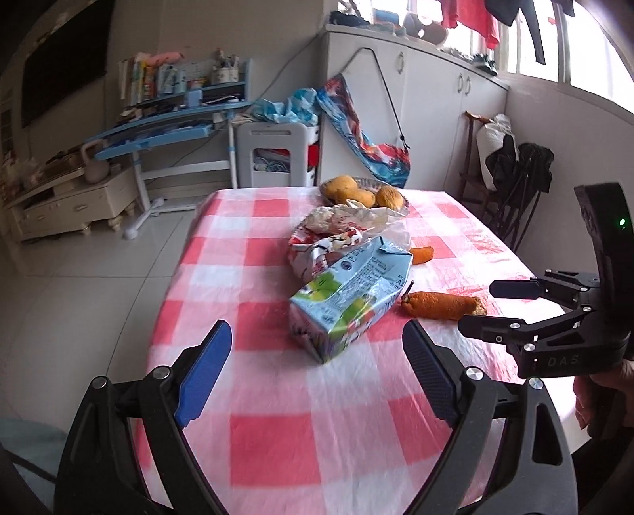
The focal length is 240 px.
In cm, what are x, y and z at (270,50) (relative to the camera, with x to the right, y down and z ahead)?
(-24.5, -111.3, 94.1)

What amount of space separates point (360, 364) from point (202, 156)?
1.410 m

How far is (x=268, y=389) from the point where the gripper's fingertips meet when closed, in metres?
0.073

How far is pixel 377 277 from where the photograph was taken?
0.209 meters

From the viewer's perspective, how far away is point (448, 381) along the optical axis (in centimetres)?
6.7

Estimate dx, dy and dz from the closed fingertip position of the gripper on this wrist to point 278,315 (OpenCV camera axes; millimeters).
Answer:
(-33, 17, 82)

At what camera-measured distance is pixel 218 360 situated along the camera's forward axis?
0.314 feet

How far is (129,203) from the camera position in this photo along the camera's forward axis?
1.113 m

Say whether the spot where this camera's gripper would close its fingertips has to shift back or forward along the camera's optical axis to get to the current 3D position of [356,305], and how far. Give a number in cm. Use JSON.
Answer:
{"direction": "forward", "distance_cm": 5.0}

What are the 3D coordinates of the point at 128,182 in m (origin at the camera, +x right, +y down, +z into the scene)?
(-1.084, -0.434, 1.056)

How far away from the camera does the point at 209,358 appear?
8.7 centimetres

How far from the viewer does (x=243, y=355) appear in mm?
176

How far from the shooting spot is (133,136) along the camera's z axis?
735 millimetres

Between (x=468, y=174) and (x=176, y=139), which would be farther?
(x=468, y=174)

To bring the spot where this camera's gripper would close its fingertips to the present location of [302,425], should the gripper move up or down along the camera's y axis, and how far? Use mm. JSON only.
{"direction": "down", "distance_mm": 77}

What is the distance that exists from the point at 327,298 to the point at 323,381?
65 millimetres

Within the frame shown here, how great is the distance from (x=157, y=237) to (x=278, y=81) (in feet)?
3.437

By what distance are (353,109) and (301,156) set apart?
1.090 ft

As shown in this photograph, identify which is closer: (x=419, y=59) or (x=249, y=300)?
(x=249, y=300)

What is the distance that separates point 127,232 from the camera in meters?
1.009

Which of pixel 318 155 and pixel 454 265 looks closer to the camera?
pixel 454 265

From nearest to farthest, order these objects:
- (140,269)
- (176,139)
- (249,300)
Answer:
1. (249,300)
2. (176,139)
3. (140,269)

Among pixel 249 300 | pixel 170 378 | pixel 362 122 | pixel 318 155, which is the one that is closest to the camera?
pixel 170 378

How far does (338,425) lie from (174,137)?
96.5 centimetres

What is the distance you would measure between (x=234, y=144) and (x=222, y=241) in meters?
0.985

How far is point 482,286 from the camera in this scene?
0.835 ft

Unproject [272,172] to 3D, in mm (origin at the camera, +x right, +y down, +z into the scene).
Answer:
(-212, -418, 1135)
